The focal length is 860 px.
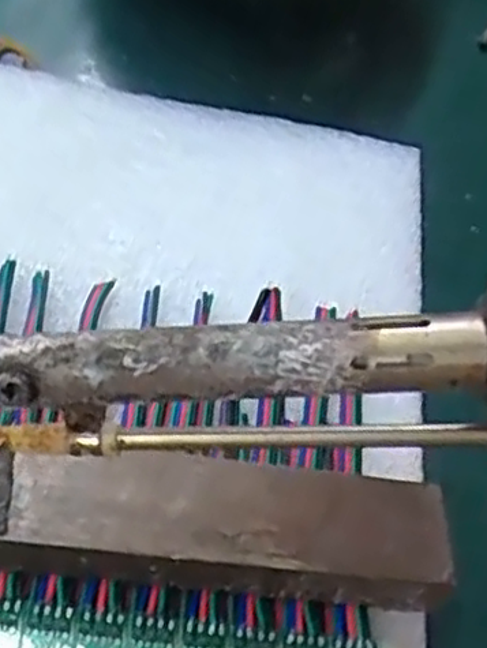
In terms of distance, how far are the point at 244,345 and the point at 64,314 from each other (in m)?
0.112

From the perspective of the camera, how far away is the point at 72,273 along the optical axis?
0.255 metres

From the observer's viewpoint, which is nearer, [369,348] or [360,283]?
[369,348]

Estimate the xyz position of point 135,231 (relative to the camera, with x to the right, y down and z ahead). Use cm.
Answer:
(-3.3, -2.8, 26.6)

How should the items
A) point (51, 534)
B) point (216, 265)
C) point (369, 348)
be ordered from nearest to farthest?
point (369, 348) → point (51, 534) → point (216, 265)

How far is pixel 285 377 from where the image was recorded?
0.476ft

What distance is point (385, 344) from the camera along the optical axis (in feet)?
0.472

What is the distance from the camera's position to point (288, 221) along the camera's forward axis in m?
0.280

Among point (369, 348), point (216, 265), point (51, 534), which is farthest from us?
point (216, 265)

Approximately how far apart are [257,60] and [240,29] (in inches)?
0.51

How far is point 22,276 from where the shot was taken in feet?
0.817

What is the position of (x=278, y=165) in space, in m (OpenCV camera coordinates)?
(0.011, -0.052, 0.290)

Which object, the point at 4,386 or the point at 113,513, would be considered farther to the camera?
the point at 113,513

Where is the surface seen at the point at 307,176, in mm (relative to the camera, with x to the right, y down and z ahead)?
(21, -48, 290)

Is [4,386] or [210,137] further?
[210,137]

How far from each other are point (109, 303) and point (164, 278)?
0.062 feet

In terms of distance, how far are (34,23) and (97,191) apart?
0.317 feet

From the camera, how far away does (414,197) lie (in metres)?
0.294

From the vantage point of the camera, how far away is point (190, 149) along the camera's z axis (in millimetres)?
286

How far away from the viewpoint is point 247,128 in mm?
294

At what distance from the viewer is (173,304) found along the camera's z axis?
25.6cm

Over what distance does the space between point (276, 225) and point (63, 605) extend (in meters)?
0.137

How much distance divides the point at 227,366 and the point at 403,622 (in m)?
0.107
